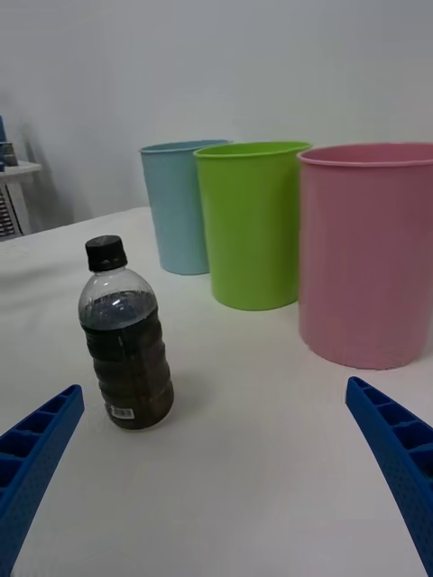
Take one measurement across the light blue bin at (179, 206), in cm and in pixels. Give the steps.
True size ≈ 26.5 cm
Opposite edges: (184, 141), (184, 275)
Size in the image = 275 - 141 = 134 px
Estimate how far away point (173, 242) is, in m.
0.635
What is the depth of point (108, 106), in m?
1.166
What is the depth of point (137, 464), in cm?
30.9
